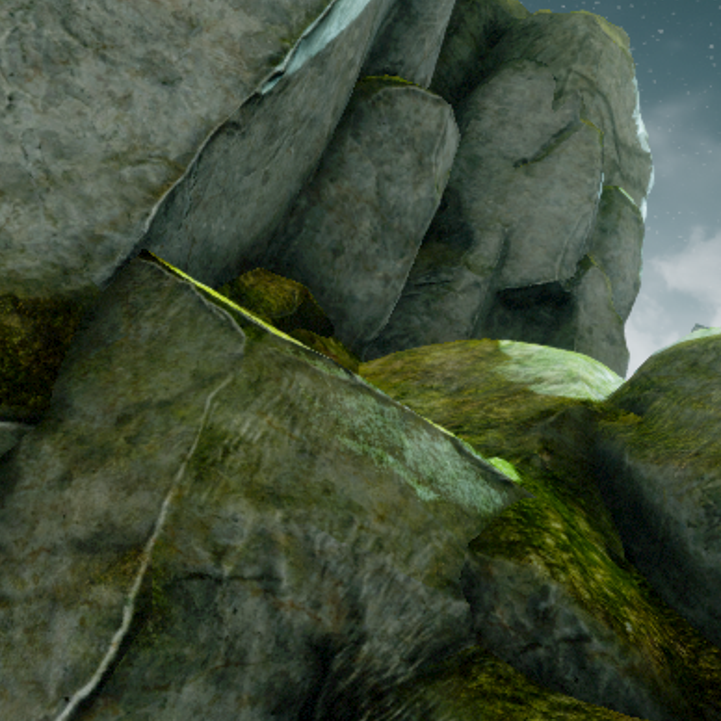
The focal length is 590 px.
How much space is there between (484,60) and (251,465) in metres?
10.9

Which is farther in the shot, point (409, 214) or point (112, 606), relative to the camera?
point (409, 214)

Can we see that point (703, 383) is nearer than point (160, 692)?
No

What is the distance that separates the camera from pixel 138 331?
3.51 meters

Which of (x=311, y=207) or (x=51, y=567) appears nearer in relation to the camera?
(x=51, y=567)

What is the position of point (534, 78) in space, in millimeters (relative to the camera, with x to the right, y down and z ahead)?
(2977, -4880, 10339)

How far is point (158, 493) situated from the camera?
8.67ft

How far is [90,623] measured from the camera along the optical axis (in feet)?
7.59

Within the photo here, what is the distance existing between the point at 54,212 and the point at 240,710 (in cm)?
318

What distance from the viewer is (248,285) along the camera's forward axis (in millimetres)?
5947

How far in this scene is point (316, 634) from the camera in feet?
9.42

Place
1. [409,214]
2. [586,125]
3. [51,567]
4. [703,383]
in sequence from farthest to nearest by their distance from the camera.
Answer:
[586,125] → [409,214] → [703,383] → [51,567]

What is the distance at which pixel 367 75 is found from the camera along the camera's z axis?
7315 mm

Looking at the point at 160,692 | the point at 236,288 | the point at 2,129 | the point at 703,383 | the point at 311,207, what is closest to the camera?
the point at 160,692

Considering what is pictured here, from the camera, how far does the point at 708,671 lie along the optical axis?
3168mm

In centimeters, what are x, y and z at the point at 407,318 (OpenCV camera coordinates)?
(68, -63, 887)

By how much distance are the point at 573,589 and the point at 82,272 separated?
137 inches

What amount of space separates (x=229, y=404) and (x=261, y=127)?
114 inches

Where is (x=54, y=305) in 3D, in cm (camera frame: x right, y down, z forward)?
(-197, -35, 370)

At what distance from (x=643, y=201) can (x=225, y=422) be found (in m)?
11.1

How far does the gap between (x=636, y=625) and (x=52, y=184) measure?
14.1 ft

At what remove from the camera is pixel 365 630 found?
116 inches

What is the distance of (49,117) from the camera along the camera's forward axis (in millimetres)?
3878
